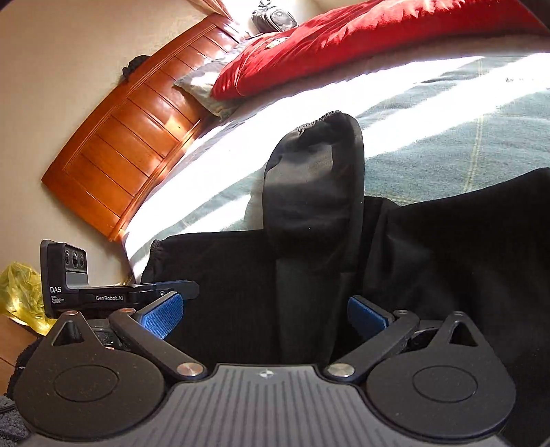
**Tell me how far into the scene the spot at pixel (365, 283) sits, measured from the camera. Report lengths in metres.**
Around 0.191 m

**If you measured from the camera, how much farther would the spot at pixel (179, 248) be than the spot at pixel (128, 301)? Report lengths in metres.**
Around 0.251 m

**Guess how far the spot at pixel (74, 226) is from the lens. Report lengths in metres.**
Around 1.092 m

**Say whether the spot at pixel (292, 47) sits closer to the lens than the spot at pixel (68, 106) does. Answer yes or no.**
Yes

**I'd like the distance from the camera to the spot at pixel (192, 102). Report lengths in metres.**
Around 1.216 m

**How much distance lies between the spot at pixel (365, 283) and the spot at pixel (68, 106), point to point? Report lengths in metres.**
Around 1.568 m

